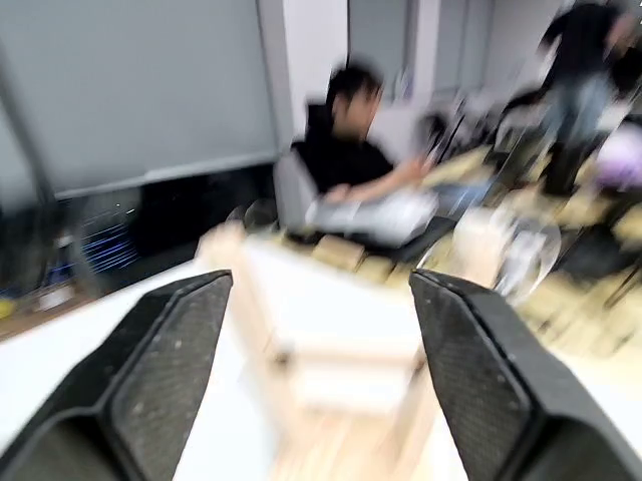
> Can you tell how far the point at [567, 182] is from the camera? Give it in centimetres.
87.2
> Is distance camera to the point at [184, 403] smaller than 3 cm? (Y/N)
N
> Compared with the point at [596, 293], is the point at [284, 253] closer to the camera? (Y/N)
N
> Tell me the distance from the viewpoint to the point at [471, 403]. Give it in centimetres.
6.6
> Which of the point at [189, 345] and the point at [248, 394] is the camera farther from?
point at [248, 394]
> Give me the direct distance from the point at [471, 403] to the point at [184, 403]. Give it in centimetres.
6.5
